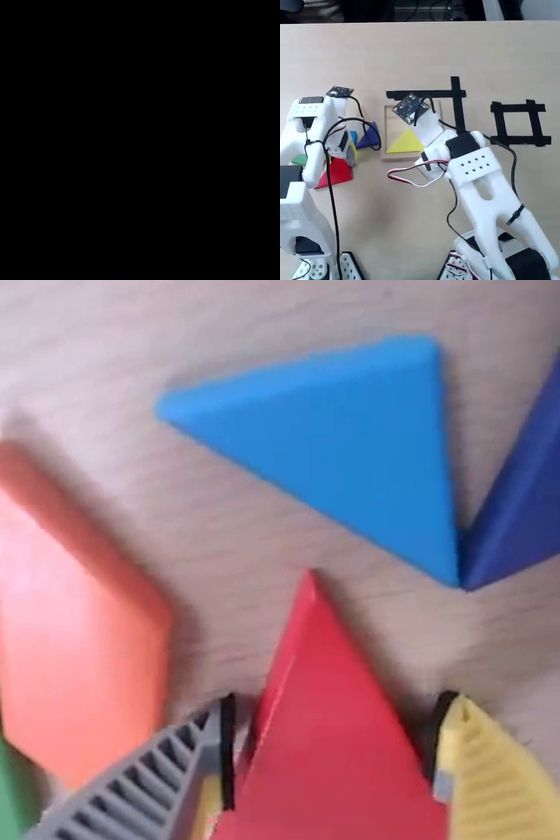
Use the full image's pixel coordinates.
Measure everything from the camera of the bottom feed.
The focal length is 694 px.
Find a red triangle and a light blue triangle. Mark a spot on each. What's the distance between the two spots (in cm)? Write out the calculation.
Red triangle: pixel (323, 813), depth ~ 12.5 cm
Light blue triangle: pixel (338, 435), depth ~ 8.4 cm
Gap across the image ~ 5.7 cm
Depth gap = 12.5 - 8.4 = 4.1 cm
Distance = sqrt(gap across the image**2 + depth gap**2) = sqrt(5.7**2 + 4.1**2) = 7.0 cm
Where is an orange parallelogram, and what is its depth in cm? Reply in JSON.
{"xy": [72, 629], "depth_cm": 9.9}
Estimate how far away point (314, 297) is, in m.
0.08
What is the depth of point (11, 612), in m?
0.10
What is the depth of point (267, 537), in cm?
9.9
